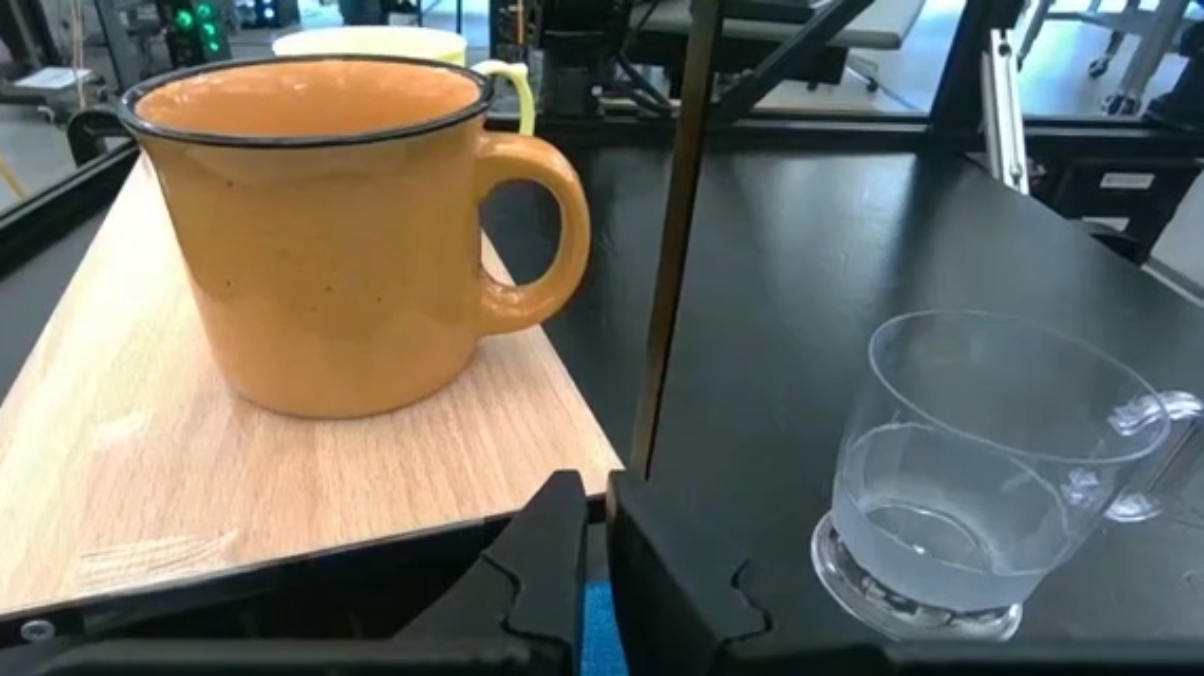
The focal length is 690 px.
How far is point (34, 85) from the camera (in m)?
3.291
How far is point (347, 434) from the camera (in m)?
0.228
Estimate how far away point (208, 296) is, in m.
0.216
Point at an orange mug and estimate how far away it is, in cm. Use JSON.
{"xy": [349, 233], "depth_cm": 19.3}
